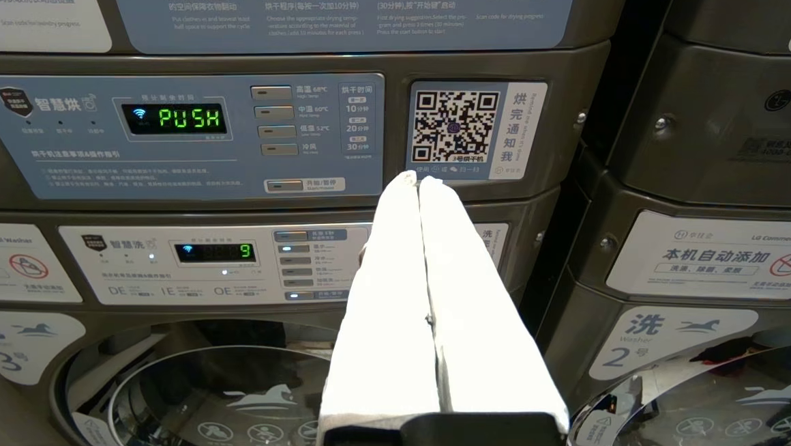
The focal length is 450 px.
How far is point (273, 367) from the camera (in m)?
0.567
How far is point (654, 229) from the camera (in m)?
0.417
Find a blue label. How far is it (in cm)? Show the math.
Pixel: (196, 11)
Endpoints: (121, 11), (569, 11)
Size in the image = 569 − 121 = 448 px
Actual size ≈ 28.0 cm
Distance = focal length × actual size ÷ size in the image = 450 × 28.0 ÷ 448 = 28.1 cm
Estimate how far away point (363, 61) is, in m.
0.297
